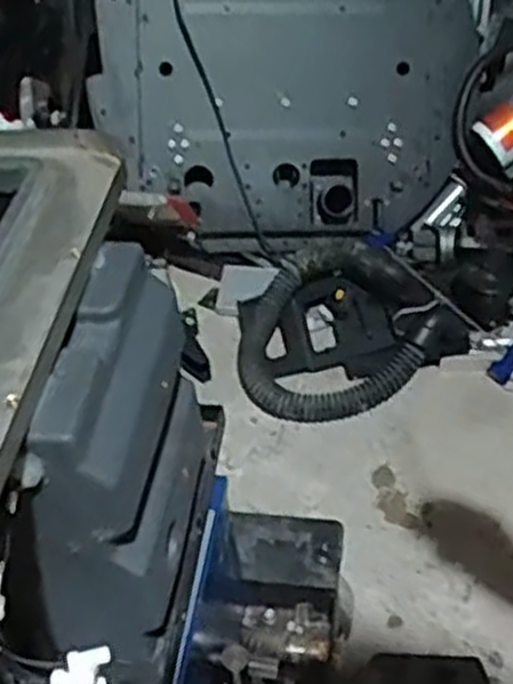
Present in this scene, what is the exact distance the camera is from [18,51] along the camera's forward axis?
1344 mm

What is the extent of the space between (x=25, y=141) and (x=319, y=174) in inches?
29.12

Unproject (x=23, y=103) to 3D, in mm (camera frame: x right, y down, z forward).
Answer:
(-356, -365, 1362)

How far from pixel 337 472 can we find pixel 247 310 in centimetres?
27.8

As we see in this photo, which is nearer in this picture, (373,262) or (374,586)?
(374,586)

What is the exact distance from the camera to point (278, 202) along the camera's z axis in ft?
4.147

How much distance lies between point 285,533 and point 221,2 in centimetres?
72.0

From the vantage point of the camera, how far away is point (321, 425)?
113.0 centimetres

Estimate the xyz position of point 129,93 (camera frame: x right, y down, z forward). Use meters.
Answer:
(-0.173, -0.340, 1.220)

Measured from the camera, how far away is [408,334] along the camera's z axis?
1168 millimetres

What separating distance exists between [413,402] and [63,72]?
2.401 ft

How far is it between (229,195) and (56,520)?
0.857 m

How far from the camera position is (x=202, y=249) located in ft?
4.301

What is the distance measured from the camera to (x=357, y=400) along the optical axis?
114.3 cm

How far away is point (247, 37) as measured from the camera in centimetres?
119.6

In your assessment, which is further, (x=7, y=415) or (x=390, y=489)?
(x=390, y=489)

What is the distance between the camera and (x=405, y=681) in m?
0.803

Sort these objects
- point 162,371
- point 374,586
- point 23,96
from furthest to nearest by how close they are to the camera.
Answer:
1. point 23,96
2. point 374,586
3. point 162,371

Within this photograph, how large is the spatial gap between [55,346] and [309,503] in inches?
26.90

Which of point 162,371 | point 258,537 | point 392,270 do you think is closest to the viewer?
point 162,371

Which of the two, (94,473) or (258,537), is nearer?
(94,473)

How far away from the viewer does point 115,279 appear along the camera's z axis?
482 millimetres

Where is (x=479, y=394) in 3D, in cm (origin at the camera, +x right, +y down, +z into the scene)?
(28.3, 6.7, 114.9)
